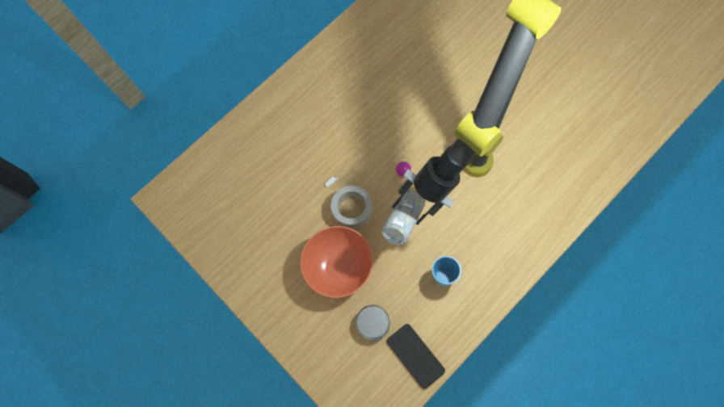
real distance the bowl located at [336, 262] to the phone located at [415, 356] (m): 0.31
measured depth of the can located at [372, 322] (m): 1.39
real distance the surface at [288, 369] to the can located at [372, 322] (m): 0.24
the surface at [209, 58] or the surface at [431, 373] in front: surface at [431, 373]
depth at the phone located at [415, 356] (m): 1.38
